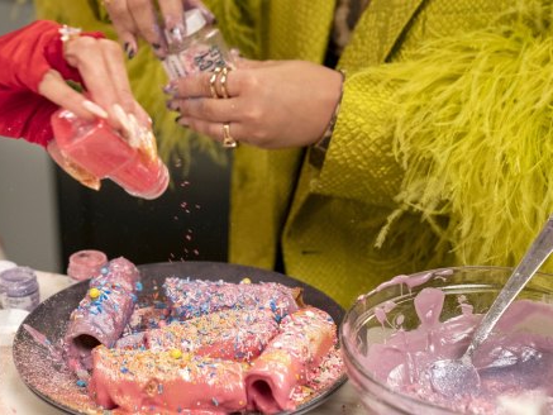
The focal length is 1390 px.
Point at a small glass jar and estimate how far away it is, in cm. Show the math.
Pixel: (196, 48)
Opposite edges: (170, 77), (215, 27)
Apparent size = sqrt((215 - 170)^2 + (77 - 27)^2) = 67 px
Real size ≈ 6.8 cm
Depth = focal length * real size / apparent size = 1390 * 6.8 / 67 = 141.1 cm
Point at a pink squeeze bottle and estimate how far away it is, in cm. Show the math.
Pixel: (108, 154)
Opposite edges: (53, 133), (167, 179)
Apparent size = sqrt((167 - 53)^2 + (179 - 133)^2) = 123 px
Real size ≈ 10.2 cm
Depth = focal length * real size / apparent size = 1390 * 10.2 / 123 = 115.3 cm
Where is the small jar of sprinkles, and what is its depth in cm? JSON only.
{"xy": [18, 289], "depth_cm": 133.0}
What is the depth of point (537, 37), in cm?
129.4
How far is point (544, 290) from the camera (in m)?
1.156
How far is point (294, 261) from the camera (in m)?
1.538
